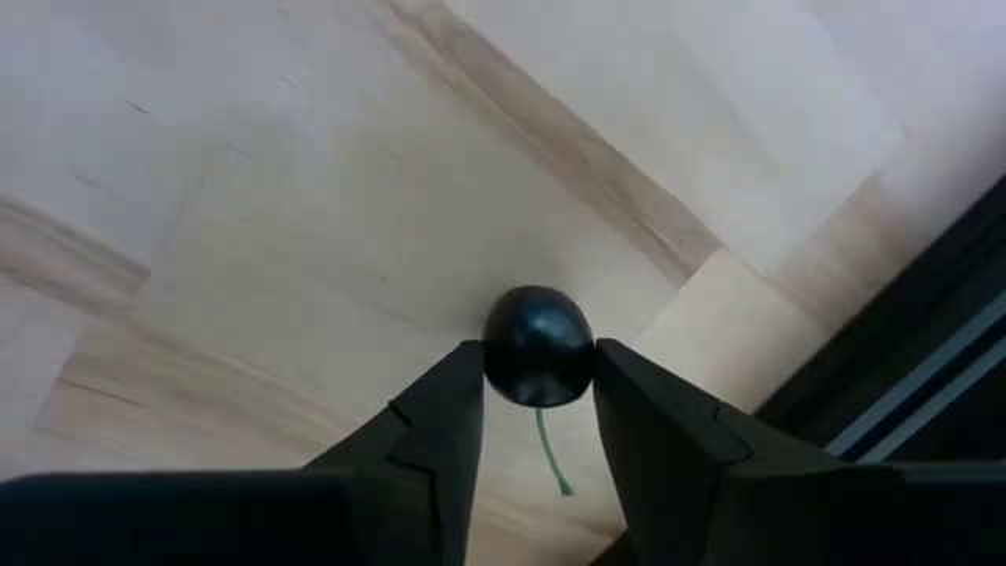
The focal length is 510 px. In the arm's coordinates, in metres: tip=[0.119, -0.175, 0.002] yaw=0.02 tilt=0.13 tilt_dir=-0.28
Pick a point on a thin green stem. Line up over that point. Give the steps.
Thin green stem: at (563, 492)
Spot straight below the gripper: (550, 368)
Error right in the picture ≈ 0.010 m
Error up in the picture ≈ -0.054 m
Picture right, in the arm's axes = (cos(yaw), sin(yaw)) = (cos(0.02), sin(0.02)) = (1.000, 0.020)
Picture up, in the arm's axes = (-sin(yaw), cos(yaw)) = (-0.020, 1.000)
Move = error right × picture right + error up × picture up = 0.010 × (1.000, 0.020) + (-0.054) × (-0.020, 1.000) = (0.011, -0.054) m
Target = tip + move = (0.119, -0.175) + (0.011, -0.054) = (0.130, -0.229) m
Distance to move = √(0.011² + (-0.054)²) = 0.055 m
Lined up already (within 0.02 m)? 0.055 ≥ 0.02, so no
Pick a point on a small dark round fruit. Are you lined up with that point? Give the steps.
Small dark round fruit: at (536, 335)
Spot straight below the gripper: (550, 368)
Error right in the picture ≈ -0.004 m
Error up in the picture ≈ 0.009 m
Picture right, in the arm's axes = (cos(yaw), sin(yaw)) = (cos(0.02), sin(0.02)) = (1.000, 0.020)
Picture up, in the arm's axes = (-sin(yaw), cos(yaw)) = (-0.020, 1.000)
Move = error right × picture right + error up × picture up = -0.004 × (1.000, 0.020) + 0.009 × (-0.020, 1.000) = (-0.004, 0.009) m
Target = tip + move = (0.119, -0.175) + (-0.004, 0.009) = (0.115, -0.166) m
Distance to move = √((-0.004)² + 0.009²) = 0.010 m
Lined up (within 0.02 m)? 0.010 < 0.02, so yes
